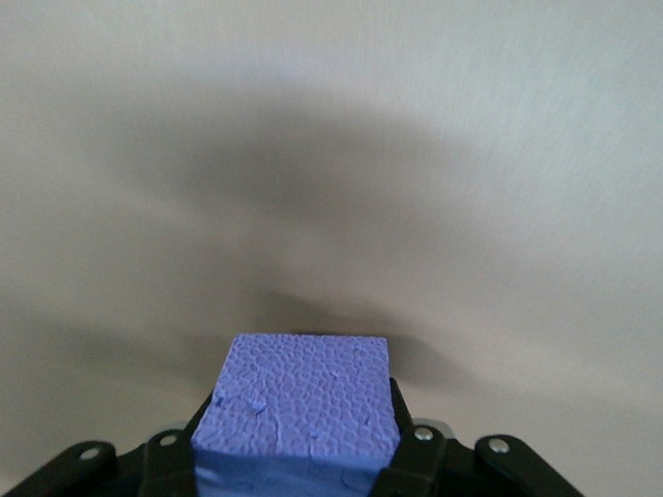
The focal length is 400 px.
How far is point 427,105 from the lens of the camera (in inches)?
5.74

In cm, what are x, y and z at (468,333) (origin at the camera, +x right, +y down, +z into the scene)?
(5.7, 3.5, 16.8)

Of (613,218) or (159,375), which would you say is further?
(159,375)

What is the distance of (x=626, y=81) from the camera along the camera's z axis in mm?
134

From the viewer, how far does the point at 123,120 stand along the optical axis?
0.545ft

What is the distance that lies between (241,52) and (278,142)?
0.036 metres

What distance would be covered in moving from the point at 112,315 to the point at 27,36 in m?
0.125

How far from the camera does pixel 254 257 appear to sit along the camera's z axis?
174 millimetres

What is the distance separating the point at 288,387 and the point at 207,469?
0.106 ft

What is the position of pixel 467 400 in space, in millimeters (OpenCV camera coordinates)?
(60, 67, 178)

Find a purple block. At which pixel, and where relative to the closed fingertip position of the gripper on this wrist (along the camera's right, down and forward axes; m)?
[301, 408], offset (0.001, -0.013, -0.045)

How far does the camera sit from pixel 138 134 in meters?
0.167

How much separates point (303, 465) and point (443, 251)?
0.311 feet

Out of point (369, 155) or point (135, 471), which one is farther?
point (369, 155)

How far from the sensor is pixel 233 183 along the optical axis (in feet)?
0.546

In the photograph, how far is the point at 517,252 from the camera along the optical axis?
6.12 inches

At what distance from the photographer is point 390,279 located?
16.7cm

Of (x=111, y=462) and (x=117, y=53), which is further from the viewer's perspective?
(x=117, y=53)
